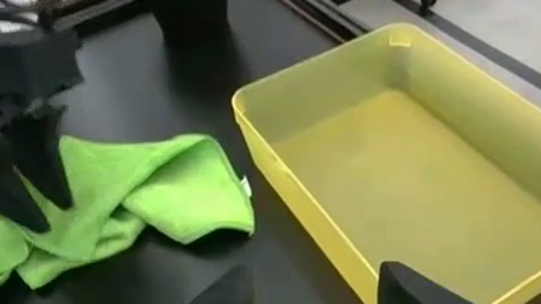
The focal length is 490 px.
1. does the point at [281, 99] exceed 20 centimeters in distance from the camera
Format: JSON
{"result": true}
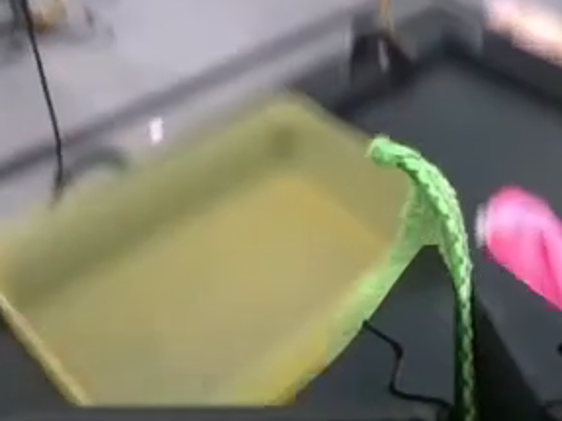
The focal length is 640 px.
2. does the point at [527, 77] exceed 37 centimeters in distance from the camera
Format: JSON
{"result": true}
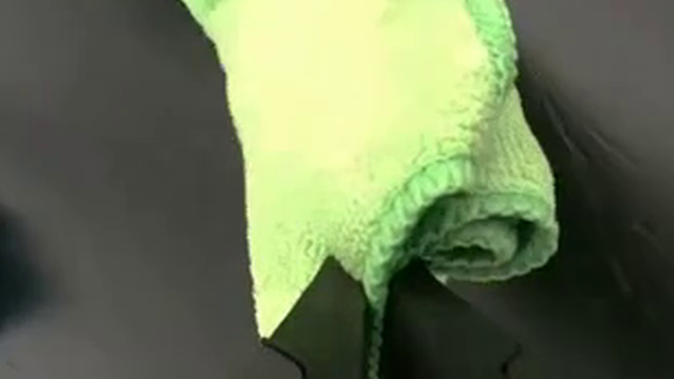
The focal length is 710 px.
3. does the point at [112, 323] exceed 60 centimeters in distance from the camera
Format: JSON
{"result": false}
